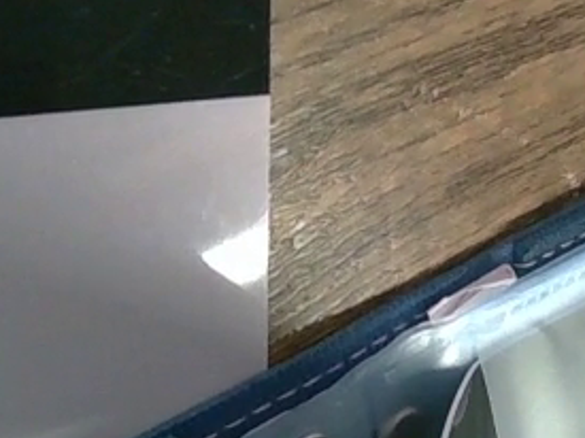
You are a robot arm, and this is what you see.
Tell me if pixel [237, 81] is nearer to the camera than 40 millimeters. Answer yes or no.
No.
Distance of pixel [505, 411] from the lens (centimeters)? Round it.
10 centimeters.
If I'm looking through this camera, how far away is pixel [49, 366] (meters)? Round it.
0.08 meters.
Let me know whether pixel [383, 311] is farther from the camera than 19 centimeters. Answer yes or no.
No.
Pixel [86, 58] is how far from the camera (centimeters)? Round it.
7 centimeters.
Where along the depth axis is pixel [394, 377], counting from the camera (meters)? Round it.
0.09 meters.
